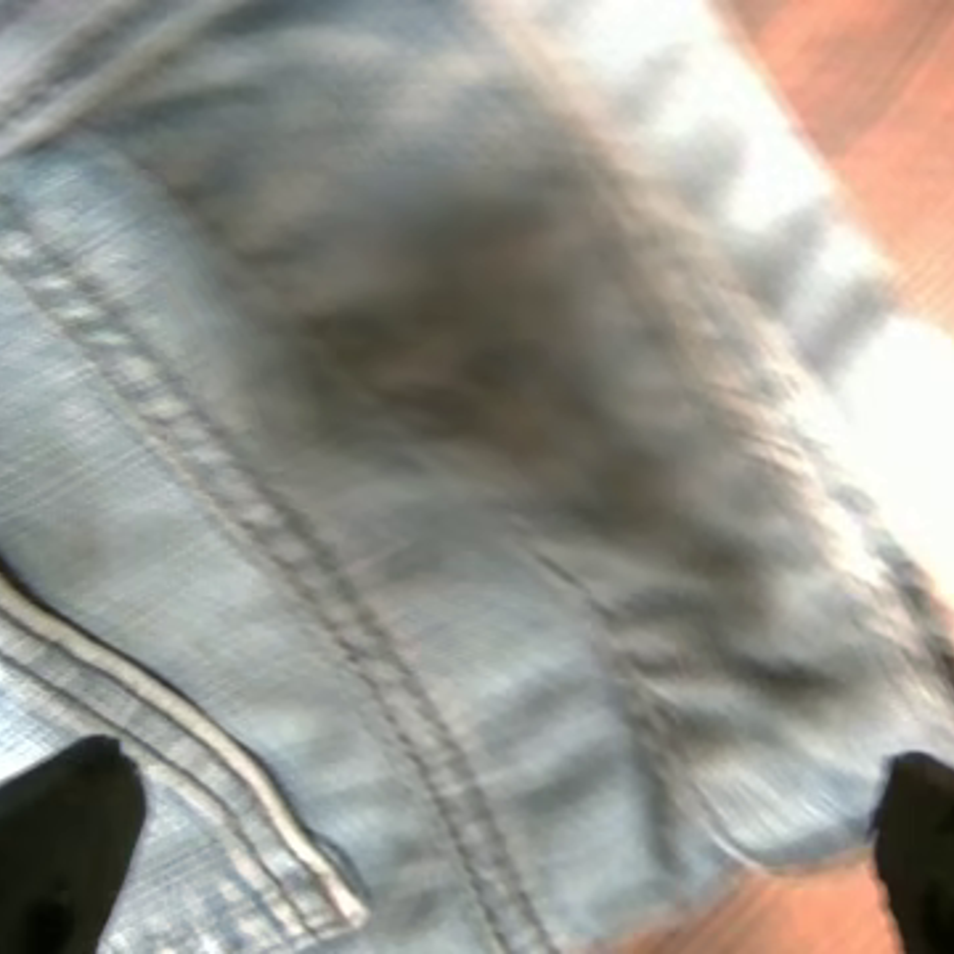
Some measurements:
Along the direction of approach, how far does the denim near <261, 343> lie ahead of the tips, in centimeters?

~7.8 cm

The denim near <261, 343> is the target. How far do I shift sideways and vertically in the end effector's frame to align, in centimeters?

left 4.4 cm; up 2.7 cm

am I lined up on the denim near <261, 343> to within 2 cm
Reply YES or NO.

NO

